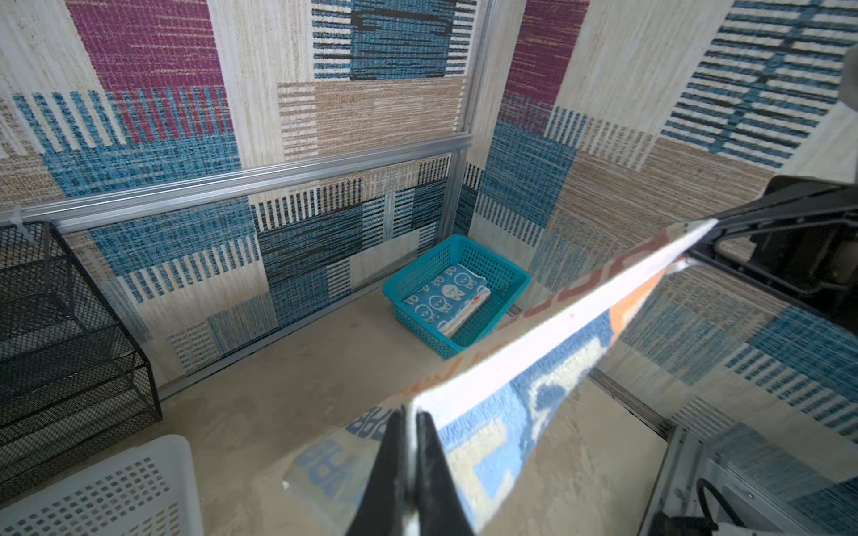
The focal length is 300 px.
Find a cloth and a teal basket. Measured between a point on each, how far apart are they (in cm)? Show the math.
Cloth: at (445, 302), depth ~ 81.8 cm
Teal basket: at (507, 280), depth ~ 86.8 cm
Offset in the image plane ~ 19.4 cm
Depth offset = 86.8 - 81.8 = 5.0 cm
Distance = sqrt(offset in the image plane**2 + depth offset**2) = sqrt(19.4**2 + 5.0**2) = 20.0 cm
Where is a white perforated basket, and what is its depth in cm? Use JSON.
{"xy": [132, 496], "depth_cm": 44.5}
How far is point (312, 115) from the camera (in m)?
0.547
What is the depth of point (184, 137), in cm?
44.1
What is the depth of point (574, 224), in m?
0.694
